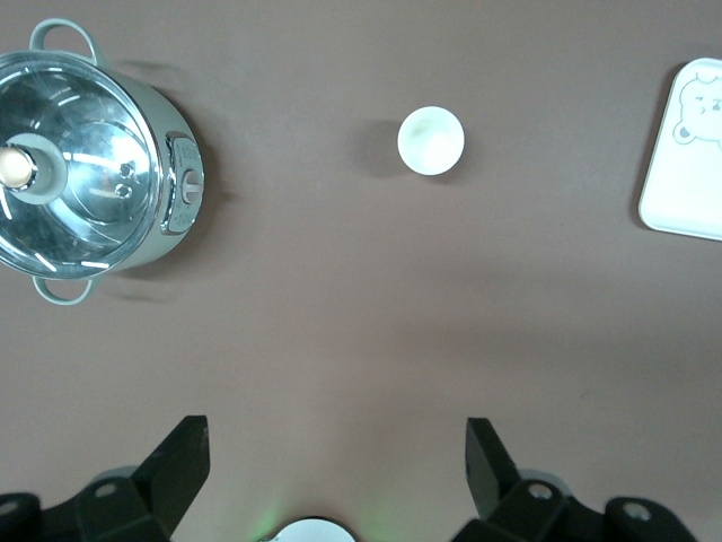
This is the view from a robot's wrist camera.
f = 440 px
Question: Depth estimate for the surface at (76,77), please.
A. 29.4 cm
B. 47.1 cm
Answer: B. 47.1 cm

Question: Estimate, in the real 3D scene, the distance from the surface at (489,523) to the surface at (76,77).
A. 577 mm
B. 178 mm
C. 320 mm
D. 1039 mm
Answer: A. 577 mm

